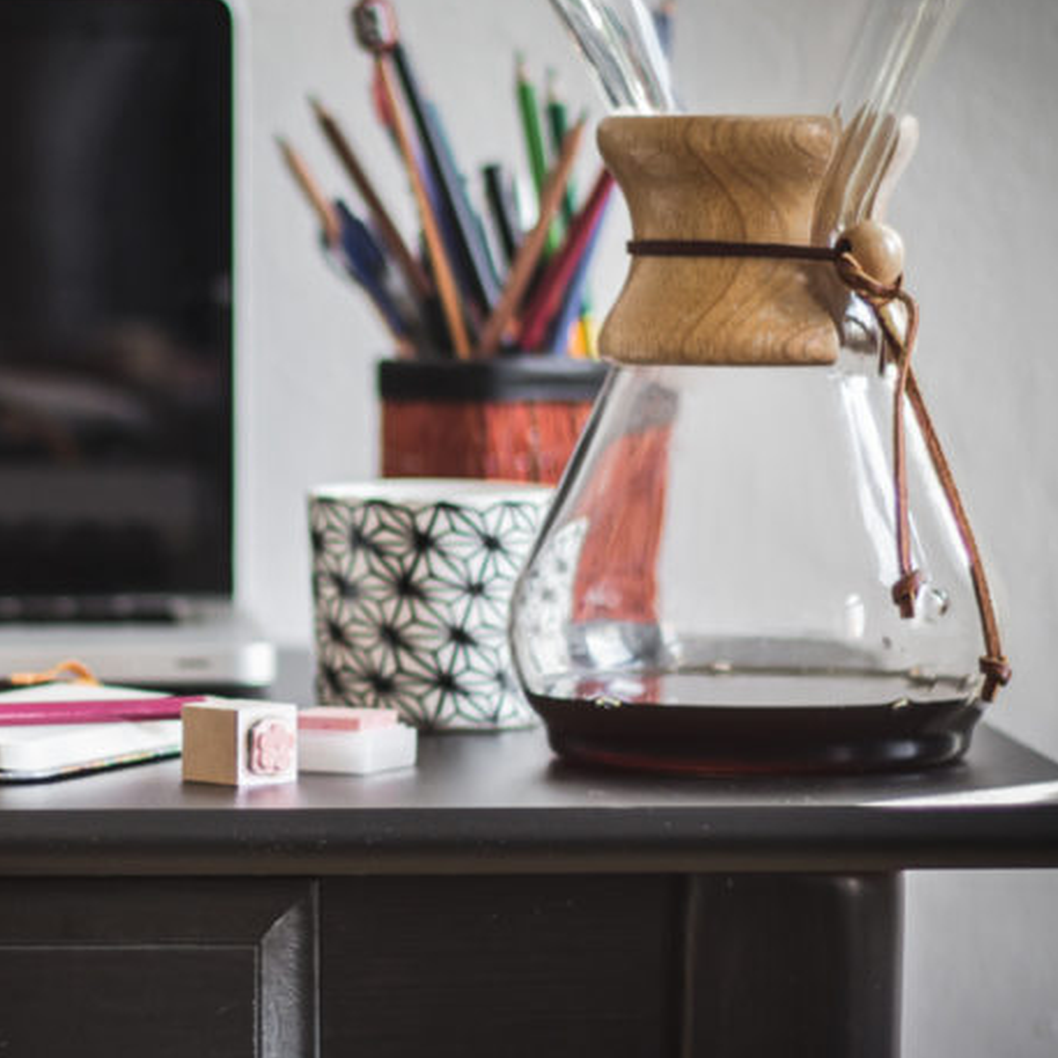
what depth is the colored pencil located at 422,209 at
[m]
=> 1.100 metres.
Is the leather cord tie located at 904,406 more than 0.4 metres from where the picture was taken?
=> Yep.
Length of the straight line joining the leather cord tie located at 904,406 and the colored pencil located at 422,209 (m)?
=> 0.215 metres.
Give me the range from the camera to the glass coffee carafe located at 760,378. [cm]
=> 93.9 centimetres.
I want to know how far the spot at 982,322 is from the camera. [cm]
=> 125.7 centimetres.
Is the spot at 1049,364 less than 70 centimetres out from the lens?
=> Nope.
